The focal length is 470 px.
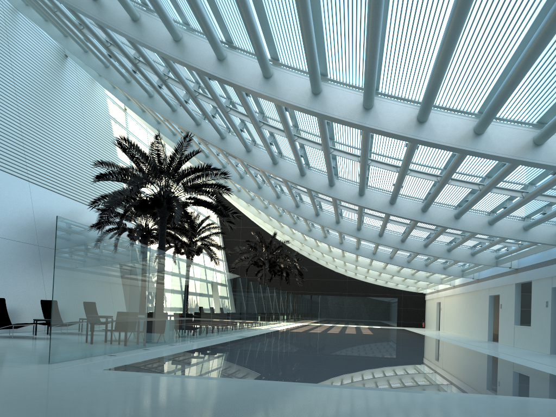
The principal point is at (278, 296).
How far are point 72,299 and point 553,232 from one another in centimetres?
1269

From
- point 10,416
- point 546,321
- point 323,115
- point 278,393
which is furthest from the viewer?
point 546,321

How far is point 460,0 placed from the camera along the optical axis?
4.98 metres

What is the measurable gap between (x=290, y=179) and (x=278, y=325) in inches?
794

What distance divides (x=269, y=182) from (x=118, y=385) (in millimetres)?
13323

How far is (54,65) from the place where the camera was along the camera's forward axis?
21.6m

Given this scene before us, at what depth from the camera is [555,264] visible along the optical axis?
15714 mm

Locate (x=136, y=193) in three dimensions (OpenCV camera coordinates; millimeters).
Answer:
(-4821, -3498, 16073)

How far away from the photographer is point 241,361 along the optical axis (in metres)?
10.4

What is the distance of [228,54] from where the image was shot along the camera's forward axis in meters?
8.69

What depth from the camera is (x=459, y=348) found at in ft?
57.8

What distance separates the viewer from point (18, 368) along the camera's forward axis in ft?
25.1

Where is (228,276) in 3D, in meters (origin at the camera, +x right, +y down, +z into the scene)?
(-2.09, -0.85, 20.15)

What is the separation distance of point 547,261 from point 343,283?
28.8 meters

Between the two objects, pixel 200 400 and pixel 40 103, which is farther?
pixel 40 103

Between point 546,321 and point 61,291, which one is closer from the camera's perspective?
point 61,291

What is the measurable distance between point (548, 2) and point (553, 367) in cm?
905

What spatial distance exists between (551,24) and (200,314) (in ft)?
43.8

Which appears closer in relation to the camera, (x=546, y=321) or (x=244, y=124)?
(x=244, y=124)

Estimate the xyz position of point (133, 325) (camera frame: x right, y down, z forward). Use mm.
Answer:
(-3522, 706, 11564)

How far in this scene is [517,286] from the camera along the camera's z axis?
19577 millimetres

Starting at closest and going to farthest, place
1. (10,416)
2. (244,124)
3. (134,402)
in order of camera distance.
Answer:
(10,416) → (134,402) → (244,124)

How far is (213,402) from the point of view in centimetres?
558
